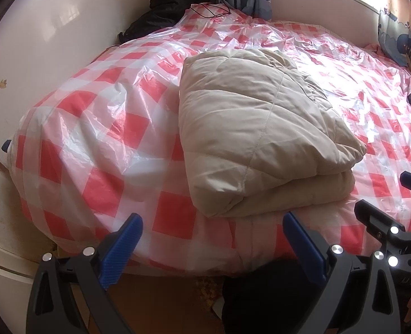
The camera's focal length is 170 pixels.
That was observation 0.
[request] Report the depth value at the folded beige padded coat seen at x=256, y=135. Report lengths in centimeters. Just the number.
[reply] 15.6
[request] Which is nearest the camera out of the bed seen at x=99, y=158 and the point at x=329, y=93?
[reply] bed seen at x=99, y=158
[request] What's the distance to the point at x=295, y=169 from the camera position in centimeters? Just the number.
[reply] 15.2
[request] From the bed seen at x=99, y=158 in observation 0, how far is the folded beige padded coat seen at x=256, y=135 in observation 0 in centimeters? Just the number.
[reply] 20.9
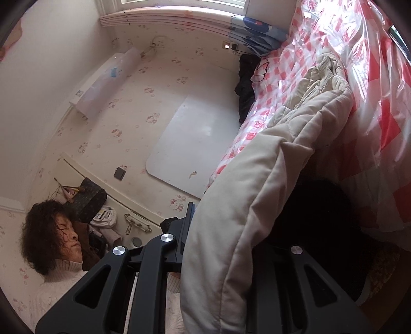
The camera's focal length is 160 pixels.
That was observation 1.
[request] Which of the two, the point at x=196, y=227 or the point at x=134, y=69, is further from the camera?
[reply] point at x=134, y=69
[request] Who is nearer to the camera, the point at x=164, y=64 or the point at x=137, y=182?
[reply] point at x=137, y=182
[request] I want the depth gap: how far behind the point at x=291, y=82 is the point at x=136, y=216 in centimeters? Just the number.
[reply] 35.2
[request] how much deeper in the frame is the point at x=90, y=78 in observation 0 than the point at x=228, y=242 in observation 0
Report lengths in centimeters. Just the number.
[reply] 6.2
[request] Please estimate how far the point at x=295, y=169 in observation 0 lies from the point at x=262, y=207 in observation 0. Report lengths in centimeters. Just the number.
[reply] 6.8
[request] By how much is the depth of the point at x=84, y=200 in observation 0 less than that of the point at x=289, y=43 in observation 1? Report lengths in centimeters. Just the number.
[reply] 53.2
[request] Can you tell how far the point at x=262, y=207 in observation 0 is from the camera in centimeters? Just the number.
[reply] 19.8
